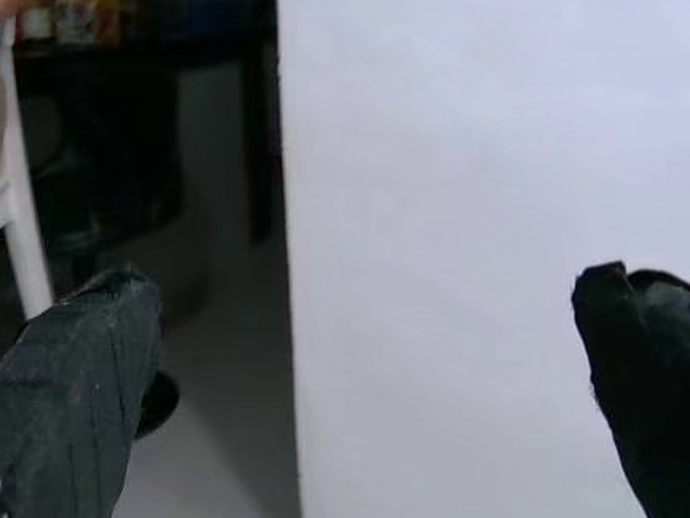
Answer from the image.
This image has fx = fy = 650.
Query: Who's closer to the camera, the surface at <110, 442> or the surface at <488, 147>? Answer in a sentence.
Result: The surface at <110, 442> is nearer the lens.
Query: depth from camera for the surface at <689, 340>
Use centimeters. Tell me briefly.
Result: Approximately 8.0 cm.
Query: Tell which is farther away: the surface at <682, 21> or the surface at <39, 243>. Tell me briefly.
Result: Probably the surface at <39, 243>.
